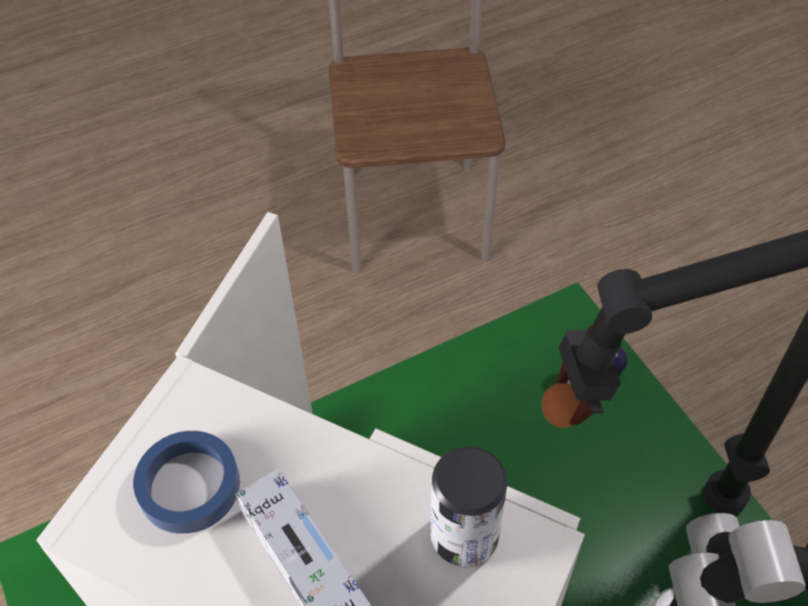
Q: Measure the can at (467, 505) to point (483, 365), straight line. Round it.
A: 1.1 meters
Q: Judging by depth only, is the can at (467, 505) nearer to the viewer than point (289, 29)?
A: Yes
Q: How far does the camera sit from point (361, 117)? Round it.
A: 2.6 meters
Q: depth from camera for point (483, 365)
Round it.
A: 1.9 meters
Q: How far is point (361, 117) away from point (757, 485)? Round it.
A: 1.4 meters
